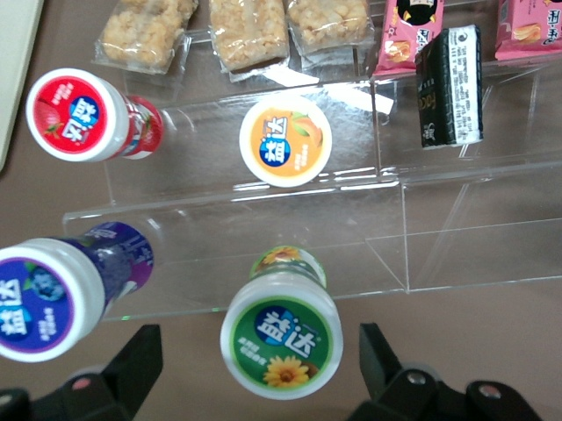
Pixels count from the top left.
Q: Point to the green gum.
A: (281, 335)
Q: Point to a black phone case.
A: not in view
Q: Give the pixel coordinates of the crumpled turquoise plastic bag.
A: not in the image
